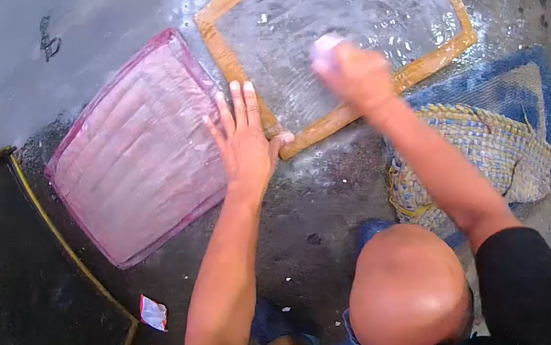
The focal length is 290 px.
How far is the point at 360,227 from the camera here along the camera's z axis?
60.6 cm

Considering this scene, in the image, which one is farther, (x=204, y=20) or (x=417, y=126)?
(x=204, y=20)

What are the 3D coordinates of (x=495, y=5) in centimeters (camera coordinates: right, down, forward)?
(45.3, -34.0, 40.1)

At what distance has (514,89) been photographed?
0.463 m

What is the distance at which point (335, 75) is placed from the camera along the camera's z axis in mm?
426

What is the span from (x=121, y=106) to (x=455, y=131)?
670mm

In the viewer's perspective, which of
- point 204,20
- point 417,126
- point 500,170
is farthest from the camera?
point 500,170

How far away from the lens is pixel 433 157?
371 millimetres

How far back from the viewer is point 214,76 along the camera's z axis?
0.493 metres

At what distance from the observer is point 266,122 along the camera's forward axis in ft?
1.682

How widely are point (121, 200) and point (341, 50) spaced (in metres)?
0.544

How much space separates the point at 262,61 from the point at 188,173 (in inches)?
10.25

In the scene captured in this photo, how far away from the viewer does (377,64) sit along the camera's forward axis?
15.91 inches

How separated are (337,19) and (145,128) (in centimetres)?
41.0

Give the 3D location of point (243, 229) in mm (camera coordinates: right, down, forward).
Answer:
(-44, 77, 385)

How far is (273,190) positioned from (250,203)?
167mm

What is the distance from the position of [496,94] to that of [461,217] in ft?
1.146

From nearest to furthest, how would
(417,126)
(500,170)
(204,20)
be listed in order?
(417,126)
(204,20)
(500,170)

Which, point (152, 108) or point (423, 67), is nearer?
point (423, 67)

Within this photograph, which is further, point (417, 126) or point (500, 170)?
point (500, 170)

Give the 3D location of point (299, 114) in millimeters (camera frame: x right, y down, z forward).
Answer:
(41, -102, 505)

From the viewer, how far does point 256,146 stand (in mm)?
457

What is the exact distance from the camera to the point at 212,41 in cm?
46.4
